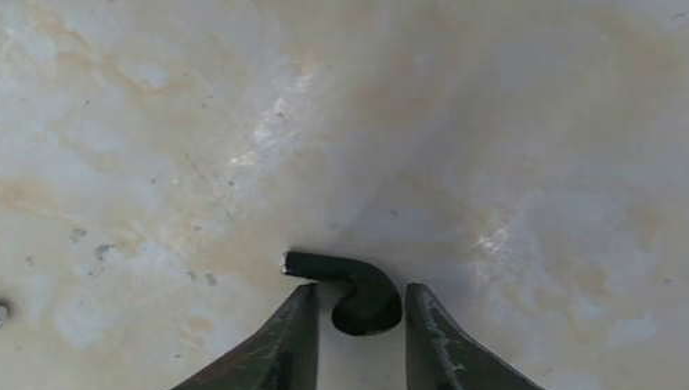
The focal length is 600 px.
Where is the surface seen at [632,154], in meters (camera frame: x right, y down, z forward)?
(0.069, -0.010, 0.140)

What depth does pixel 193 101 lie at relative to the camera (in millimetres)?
145

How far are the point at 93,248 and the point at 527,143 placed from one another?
11.1 cm

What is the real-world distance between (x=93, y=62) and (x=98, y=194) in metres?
0.032

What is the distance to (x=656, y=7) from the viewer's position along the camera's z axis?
0.133 m

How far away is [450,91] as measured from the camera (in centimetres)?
14.0

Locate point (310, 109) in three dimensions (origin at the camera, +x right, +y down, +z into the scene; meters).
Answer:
(-0.008, -0.020, 0.143)

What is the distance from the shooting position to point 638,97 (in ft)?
0.449

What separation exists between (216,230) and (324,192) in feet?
0.094

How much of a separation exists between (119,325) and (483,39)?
4.56 inches

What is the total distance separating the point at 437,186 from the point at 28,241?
10.4 cm

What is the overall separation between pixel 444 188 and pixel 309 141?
0.035 meters

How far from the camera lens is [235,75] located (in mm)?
143

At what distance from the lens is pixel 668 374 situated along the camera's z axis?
15.0cm

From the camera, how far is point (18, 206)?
0.502 ft

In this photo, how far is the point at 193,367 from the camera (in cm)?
15.8

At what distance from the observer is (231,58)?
14.2 cm

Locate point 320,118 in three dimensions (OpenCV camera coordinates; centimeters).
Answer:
(-0.5, -1.8, 14.3)
